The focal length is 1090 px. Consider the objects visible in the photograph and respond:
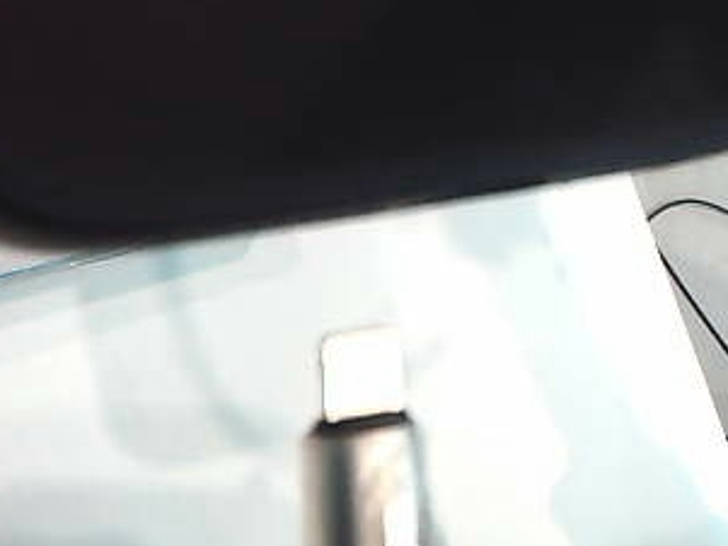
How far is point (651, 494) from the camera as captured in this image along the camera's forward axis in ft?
1.332

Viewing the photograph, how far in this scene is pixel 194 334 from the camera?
0.956 feet

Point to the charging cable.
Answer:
(368, 513)

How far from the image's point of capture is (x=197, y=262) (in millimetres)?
298

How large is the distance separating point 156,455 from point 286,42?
21.8 centimetres

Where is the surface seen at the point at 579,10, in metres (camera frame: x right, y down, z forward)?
(0.016, -0.020, 0.082)

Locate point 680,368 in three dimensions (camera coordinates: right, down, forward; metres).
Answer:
(0.130, 0.039, 0.440)

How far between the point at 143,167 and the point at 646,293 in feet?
1.295

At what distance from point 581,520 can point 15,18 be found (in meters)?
0.341

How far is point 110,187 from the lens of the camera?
65 mm

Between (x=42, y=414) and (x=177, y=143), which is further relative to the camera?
(x=42, y=414)

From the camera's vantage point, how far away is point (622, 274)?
0.431m

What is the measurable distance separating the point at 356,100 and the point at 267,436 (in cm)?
23.4

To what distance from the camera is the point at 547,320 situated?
392 mm

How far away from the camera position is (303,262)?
0.323m

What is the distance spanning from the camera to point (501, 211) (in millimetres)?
391

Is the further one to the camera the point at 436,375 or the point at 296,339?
the point at 436,375

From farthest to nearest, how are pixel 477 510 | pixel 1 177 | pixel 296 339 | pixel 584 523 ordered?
pixel 584 523 → pixel 477 510 → pixel 296 339 → pixel 1 177
